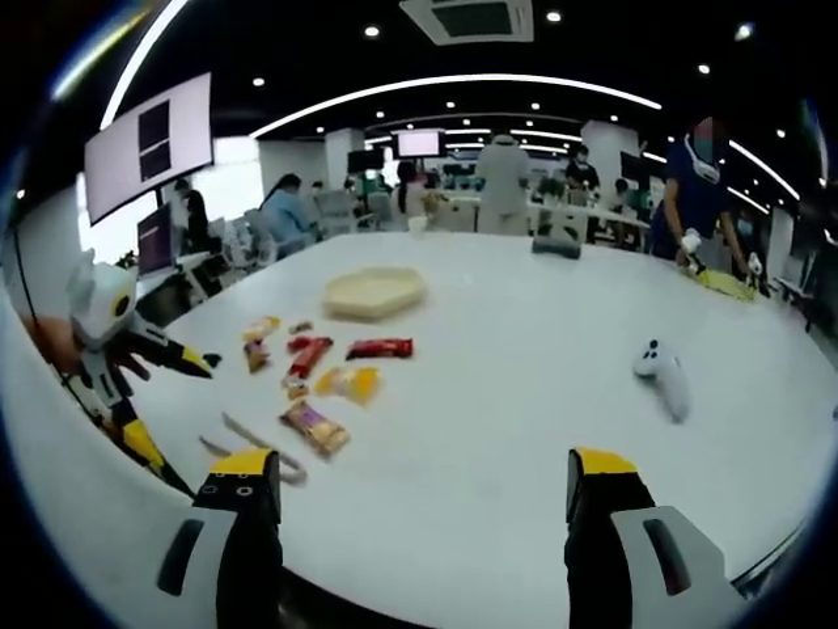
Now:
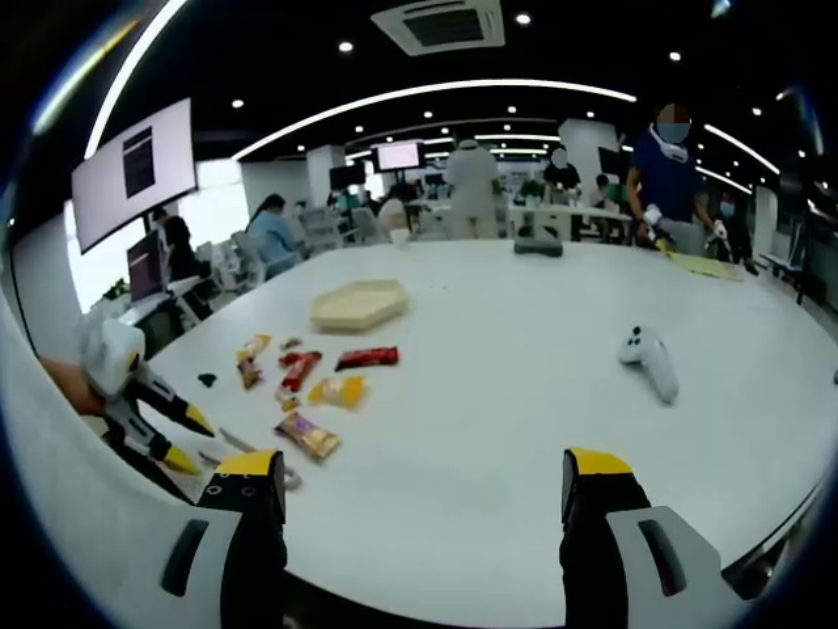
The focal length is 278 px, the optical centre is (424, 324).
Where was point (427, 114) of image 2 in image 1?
[450, 104]
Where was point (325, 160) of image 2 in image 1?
[344, 143]
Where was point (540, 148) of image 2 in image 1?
[560, 147]
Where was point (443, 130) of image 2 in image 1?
[464, 121]
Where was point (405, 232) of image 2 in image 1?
[422, 221]
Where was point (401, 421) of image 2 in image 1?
[413, 418]
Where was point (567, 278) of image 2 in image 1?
[585, 283]
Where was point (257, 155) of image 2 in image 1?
[275, 134]
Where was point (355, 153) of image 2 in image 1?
[374, 138]
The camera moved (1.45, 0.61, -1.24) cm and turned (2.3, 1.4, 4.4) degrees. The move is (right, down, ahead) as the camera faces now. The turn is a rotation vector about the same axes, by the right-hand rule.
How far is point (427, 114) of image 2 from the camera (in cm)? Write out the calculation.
In image 1: (450, 104)
Lens distortion: too large to triangulate
Depth by eye ≈ 448.7 cm
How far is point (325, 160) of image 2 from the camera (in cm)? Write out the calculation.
In image 1: (344, 143)
Lens distortion: too large to triangulate
Depth by eye ≈ 501.6 cm
